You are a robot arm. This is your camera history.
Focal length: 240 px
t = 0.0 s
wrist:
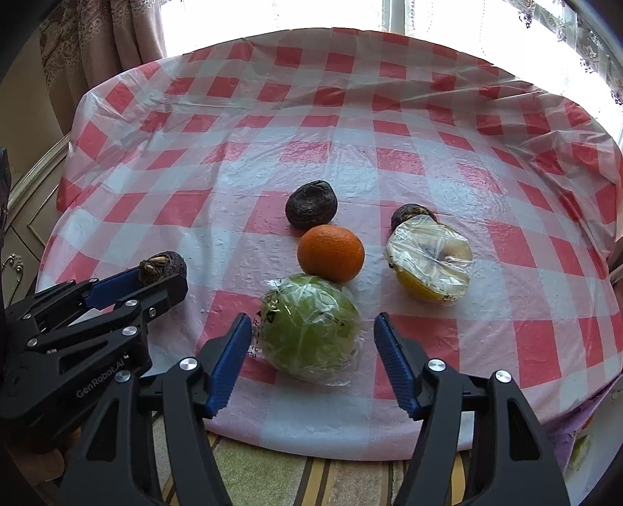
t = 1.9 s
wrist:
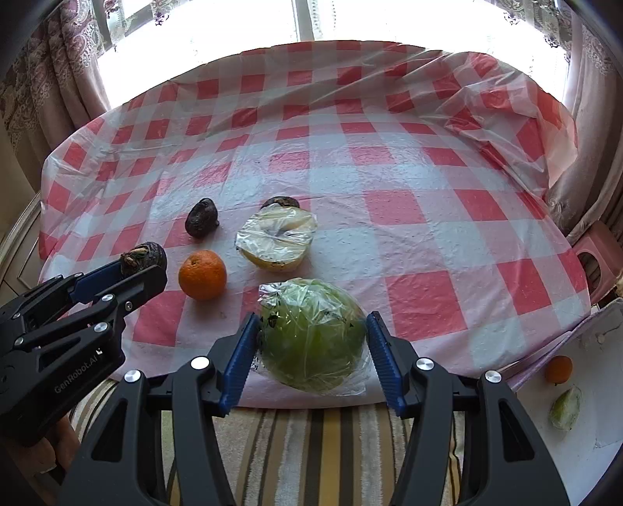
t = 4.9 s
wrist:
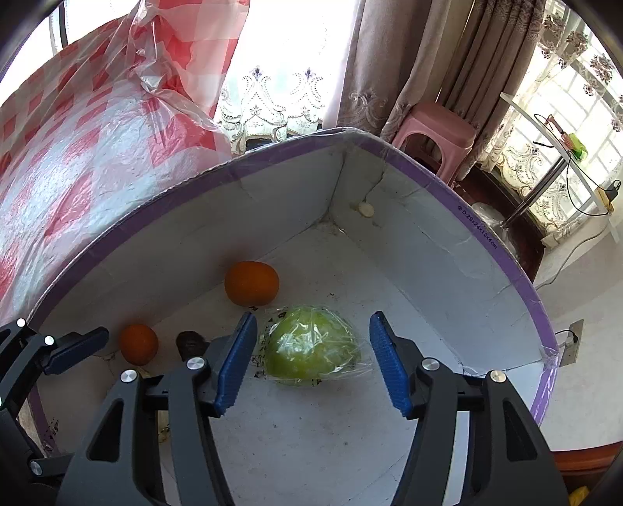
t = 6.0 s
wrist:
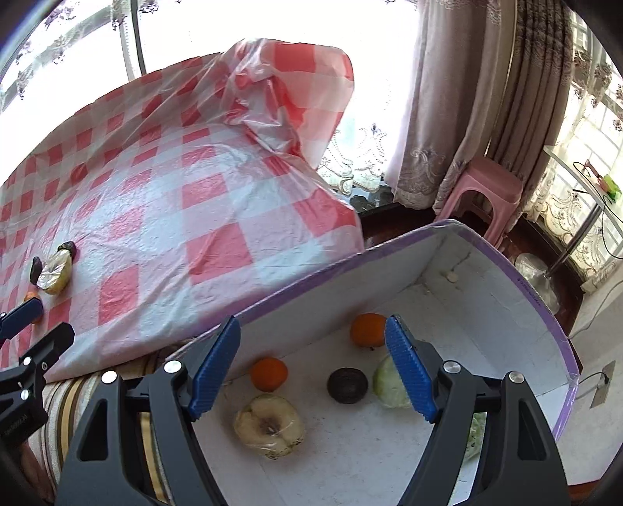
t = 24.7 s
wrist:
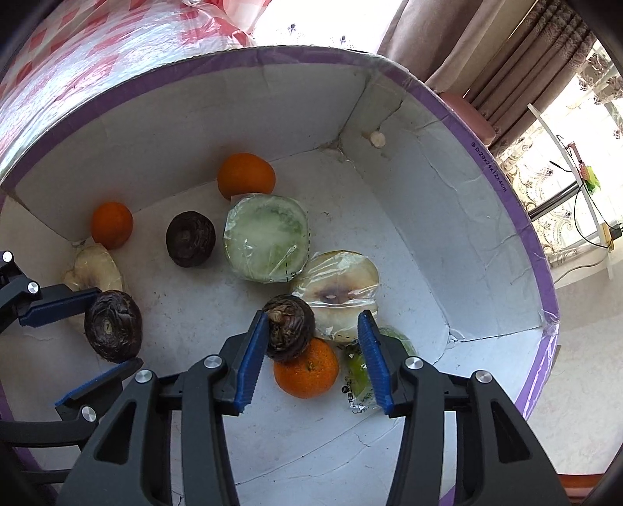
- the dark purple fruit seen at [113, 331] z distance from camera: 8.3 centimetres
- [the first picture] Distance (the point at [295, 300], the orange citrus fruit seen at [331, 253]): 3.7 centimetres
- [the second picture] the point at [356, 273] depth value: 18.5 centimetres
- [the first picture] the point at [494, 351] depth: 12.1 centimetres
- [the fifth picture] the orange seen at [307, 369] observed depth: 12.9 centimetres
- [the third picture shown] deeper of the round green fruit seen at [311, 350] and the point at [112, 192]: the point at [112, 192]
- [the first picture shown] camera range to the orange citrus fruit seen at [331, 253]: 13.6 centimetres
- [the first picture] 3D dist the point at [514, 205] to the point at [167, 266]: 35.5 centimetres
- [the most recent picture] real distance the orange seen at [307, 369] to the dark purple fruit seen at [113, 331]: 10.9 centimetres
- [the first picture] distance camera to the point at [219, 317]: 14.9 centimetres
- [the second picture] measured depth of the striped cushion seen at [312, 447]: 10.9 centimetres
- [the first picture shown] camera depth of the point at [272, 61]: 38.1 centimetres
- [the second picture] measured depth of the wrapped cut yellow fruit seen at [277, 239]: 17.8 centimetres
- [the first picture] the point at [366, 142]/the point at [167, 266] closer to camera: the point at [167, 266]
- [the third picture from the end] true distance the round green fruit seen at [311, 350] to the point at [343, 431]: 12.7 centimetres
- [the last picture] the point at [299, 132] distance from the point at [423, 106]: 10.9 centimetres
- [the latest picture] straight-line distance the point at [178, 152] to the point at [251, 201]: 7.2 centimetres
